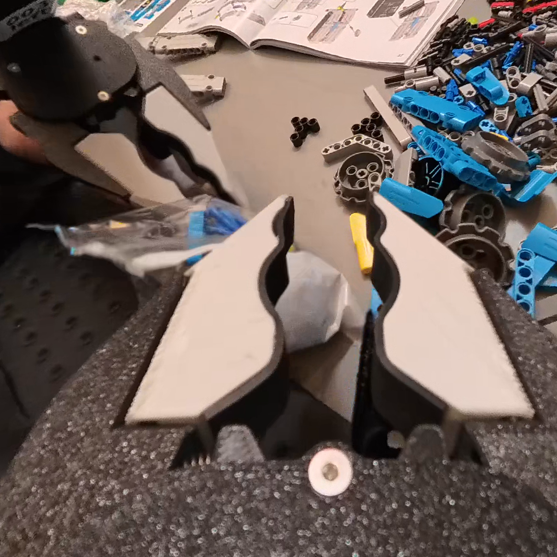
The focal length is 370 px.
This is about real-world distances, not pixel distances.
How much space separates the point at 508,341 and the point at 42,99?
257mm

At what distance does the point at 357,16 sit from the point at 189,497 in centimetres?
37.1

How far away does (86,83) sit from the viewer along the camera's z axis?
0.22 m

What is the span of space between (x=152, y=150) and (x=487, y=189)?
0.714 ft

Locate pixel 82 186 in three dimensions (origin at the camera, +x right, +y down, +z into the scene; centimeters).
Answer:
(-16.7, -8.6, 35.1)

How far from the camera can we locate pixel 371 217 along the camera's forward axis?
0.396ft

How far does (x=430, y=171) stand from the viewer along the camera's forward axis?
0.19m

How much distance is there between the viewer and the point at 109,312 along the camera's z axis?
0.26 meters

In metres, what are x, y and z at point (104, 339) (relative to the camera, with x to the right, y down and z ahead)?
(-0.100, 0.033, 0.249)

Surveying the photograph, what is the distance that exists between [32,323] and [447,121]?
0.998ft

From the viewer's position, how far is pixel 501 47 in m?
0.22

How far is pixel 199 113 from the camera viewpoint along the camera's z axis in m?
0.24

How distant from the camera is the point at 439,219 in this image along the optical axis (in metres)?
0.17

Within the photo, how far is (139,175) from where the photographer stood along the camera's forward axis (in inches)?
9.11

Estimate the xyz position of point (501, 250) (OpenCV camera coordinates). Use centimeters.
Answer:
(10.0, -1.3, 15.1)

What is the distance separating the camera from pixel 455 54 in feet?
0.78
